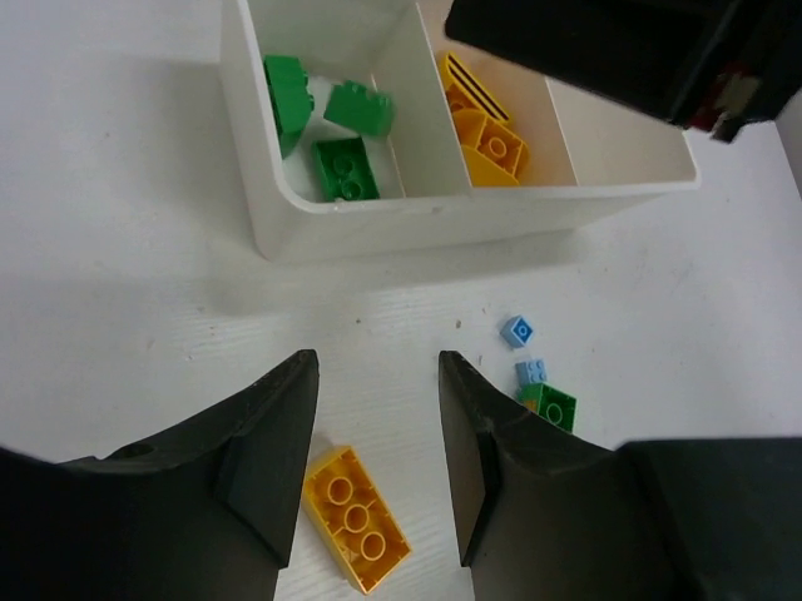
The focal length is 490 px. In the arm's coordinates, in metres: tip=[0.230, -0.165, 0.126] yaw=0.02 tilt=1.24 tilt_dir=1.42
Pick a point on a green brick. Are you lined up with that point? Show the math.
Green brick: at (555, 406)
Where the gripper would land, going straight down: (285, 404)
Gap right in the picture ~ 0.170 m
Gap up in the picture ~ 0.006 m
Picture right, in the arm's axes = (cos(yaw), sin(yaw)) = (cos(0.02), sin(0.02)) = (1.000, 0.020)
Picture up, in the arm's axes = (-sin(yaw), cos(yaw)) = (-0.020, 1.000)
Move = gap right * picture right + gap up * picture up = 0.170 * (1.000, 0.020) + 0.006 * (-0.020, 1.000) = (0.170, 0.009) m
Goal = tip + move = (0.230, -0.165) + (0.170, 0.009) = (0.400, -0.156) m
Distance to move = sqrt(0.170**2 + 0.009**2) = 0.170 m
Lined up (within 0.02 m)? 0.170 >= 0.02, so no
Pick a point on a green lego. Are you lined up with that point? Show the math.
Green lego: at (341, 159)
Where the gripper would land, going straight down: (285, 404)
Gap right in the picture ~ 0.019 m
Gap up in the picture ~ 0.143 m
Picture right, in the arm's axes = (cos(yaw), sin(yaw)) = (cos(0.02), sin(0.02)) = (1.000, 0.020)
Picture up, in the arm's axes = (-sin(yaw), cos(yaw)) = (-0.020, 1.000)
Move = gap right * picture right + gap up * picture up = 0.019 * (1.000, 0.020) + 0.143 * (-0.020, 1.000) = (0.016, 0.143) m
Goal = tip + move = (0.230, -0.165) + (0.016, 0.143) = (0.246, -0.022) m
Distance to move = sqrt(0.016**2 + 0.143**2) = 0.144 m
Lined up (within 0.02 m)? 0.144 >= 0.02, so no
